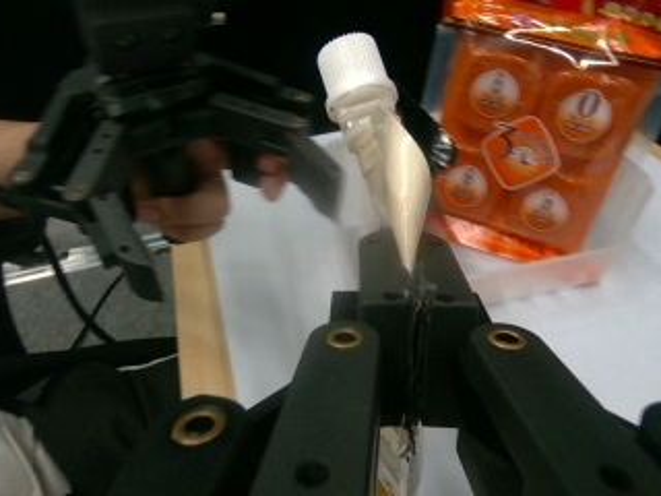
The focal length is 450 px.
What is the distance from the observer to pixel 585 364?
0.312 m

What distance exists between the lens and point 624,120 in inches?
12.41

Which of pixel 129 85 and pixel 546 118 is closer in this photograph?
pixel 129 85

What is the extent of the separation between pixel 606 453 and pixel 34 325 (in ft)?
4.774

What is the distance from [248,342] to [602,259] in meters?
0.279

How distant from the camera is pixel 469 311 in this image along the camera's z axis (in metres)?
0.079

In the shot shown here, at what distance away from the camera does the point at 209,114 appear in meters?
0.209

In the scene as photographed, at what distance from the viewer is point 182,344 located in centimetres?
36.7

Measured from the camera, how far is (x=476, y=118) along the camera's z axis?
0.361 m

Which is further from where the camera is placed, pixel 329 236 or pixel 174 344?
pixel 174 344

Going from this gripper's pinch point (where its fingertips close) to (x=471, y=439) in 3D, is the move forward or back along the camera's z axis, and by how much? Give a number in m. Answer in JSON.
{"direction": "back", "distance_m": 0.038}

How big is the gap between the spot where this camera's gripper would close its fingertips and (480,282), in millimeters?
234

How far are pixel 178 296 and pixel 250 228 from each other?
9.3 cm

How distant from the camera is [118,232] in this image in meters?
0.170

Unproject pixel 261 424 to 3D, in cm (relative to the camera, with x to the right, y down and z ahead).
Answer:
(-0.9, 2.4, 6.2)

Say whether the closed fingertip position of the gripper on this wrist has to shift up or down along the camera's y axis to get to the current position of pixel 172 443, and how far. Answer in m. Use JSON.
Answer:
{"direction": "down", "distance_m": 0.018}

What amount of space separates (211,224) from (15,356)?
0.844 ft

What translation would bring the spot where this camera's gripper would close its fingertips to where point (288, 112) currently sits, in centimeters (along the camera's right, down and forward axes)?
(-3.5, -7.0, 10.1)

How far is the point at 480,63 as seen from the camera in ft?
1.124

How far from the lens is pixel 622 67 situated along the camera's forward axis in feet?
0.987

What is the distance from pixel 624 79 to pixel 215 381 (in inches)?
14.32

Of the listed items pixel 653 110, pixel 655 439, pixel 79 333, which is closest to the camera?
pixel 655 439

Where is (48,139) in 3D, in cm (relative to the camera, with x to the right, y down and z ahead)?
(-11.2, -4.3, 18.4)

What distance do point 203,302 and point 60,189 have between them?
22.6 cm

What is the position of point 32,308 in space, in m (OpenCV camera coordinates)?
(-0.822, 0.168, 1.277)

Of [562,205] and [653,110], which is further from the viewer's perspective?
[562,205]

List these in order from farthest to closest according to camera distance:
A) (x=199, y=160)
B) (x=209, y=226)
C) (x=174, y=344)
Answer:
1. (x=174, y=344)
2. (x=209, y=226)
3. (x=199, y=160)
